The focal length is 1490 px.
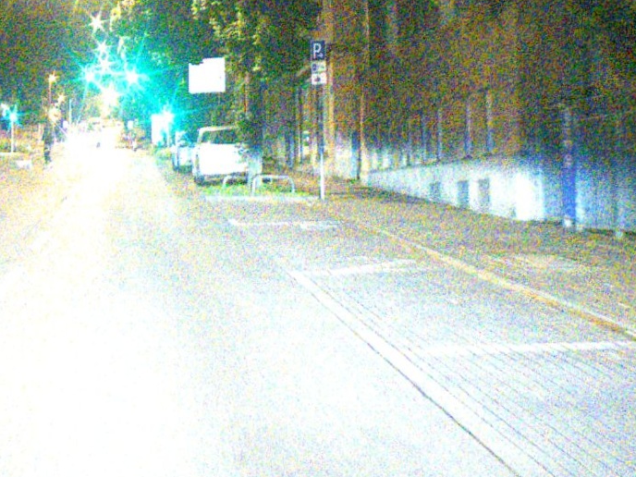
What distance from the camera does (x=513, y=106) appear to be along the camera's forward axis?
23642 mm

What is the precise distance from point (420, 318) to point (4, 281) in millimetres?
4639

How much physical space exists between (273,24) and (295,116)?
26.8 metres

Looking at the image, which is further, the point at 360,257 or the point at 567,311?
the point at 360,257

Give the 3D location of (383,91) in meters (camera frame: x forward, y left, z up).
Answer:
(35.07, -1.51, 3.27)

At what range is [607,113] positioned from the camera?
23.4 metres

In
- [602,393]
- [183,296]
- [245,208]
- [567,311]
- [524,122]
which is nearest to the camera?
[602,393]

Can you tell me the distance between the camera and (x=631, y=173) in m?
19.2

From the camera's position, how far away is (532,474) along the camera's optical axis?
22.9 feet

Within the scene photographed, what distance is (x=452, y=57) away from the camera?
27.8 m

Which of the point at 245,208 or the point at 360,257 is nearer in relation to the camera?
the point at 360,257

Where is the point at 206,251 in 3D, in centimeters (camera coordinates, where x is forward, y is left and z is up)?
(1865, 138, -16)

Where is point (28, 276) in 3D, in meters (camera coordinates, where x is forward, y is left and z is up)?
(15.25, 2.98, -0.39)

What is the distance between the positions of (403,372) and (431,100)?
2044cm

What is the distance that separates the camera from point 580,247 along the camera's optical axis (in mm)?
18064

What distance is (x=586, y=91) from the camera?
2321cm

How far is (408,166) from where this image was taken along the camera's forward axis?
32.2 m

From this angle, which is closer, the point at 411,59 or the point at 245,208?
the point at 245,208

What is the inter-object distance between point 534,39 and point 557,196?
95.2 inches

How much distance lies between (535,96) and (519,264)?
24.7ft

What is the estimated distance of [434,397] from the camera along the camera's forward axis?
8.79m

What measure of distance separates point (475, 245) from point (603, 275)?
3896 mm

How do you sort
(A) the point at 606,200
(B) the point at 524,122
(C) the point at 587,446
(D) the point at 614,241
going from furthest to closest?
1. (B) the point at 524,122
2. (A) the point at 606,200
3. (D) the point at 614,241
4. (C) the point at 587,446
